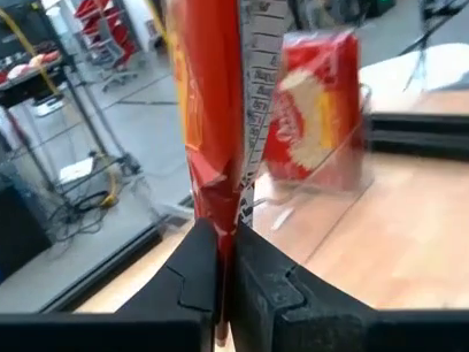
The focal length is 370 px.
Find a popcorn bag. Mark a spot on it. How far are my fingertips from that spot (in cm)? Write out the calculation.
Where the fingertips would meet: pixel (222, 235), depth ≈ 11.0 cm
Popcorn bag: pixel (314, 151), depth ≈ 40.7 cm
Ahead = object depth - fingertip depth = 40.7 - 11.0 = 29.7 cm
Right of the fingertips ≈ 12.8 cm
Down from the fingertips ≈ -4.0 cm
Straight-line distance = sqrt(ahead^2 + right^2 + down^2) = sqrt(29.7^2 + 12.8^2 + (-4.0)^2) = 32.6 cm
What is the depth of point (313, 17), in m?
3.97
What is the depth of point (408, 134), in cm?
45.0
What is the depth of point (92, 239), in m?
2.25
